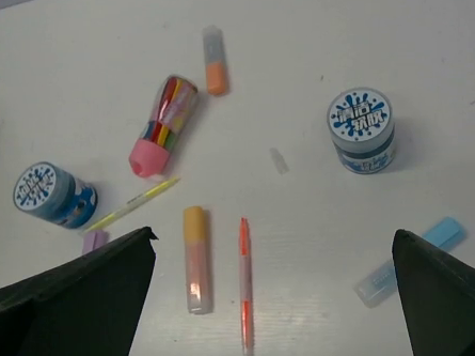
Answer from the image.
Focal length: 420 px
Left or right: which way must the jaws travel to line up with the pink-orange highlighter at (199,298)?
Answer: left
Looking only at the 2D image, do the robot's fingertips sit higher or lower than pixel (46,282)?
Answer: higher
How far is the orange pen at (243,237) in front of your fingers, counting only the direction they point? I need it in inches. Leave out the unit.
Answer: 6.8
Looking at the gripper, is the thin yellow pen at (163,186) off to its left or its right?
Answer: left
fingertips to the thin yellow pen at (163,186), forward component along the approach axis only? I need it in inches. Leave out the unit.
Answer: 9.9
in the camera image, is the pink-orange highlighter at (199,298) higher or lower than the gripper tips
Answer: lower
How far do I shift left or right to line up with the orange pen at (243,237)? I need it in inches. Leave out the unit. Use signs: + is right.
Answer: -1.7
